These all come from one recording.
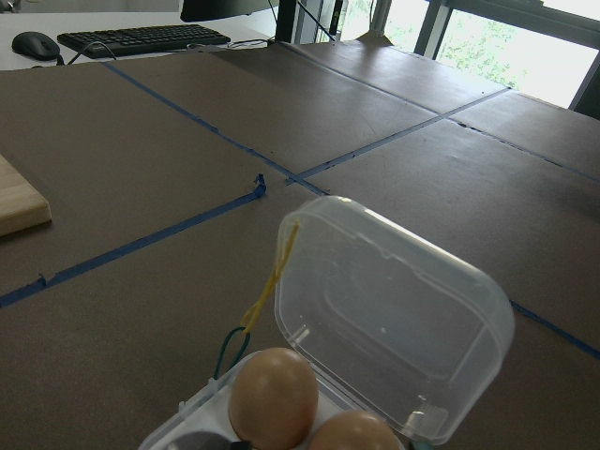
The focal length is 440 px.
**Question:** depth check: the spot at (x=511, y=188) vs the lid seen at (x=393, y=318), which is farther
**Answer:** the spot at (x=511, y=188)

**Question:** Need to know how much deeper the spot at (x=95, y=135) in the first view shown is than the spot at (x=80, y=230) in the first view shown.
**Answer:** 131 mm

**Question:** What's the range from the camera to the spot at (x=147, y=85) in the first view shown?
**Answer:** 623 mm

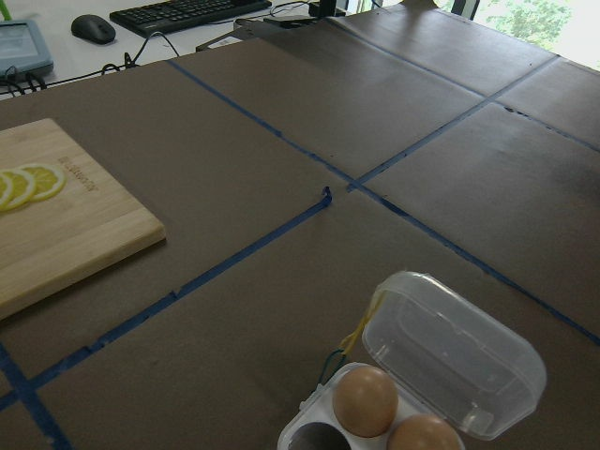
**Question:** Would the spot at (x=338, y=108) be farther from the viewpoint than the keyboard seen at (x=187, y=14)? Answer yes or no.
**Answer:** no

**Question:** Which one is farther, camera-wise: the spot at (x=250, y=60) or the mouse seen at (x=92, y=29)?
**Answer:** the mouse seen at (x=92, y=29)

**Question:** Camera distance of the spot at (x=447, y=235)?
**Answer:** 497 mm

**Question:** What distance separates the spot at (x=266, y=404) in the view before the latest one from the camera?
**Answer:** 197 mm

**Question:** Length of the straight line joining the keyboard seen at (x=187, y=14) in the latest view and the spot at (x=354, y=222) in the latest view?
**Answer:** 863 mm

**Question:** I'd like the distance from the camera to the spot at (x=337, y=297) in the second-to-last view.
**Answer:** 221 mm

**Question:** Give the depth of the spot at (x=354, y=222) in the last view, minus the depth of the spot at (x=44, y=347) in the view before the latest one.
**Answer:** 232 mm

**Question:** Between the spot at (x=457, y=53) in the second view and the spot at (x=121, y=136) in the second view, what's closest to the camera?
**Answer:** the spot at (x=121, y=136) in the second view

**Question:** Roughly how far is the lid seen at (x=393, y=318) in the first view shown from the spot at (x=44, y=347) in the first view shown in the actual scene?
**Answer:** 204 mm

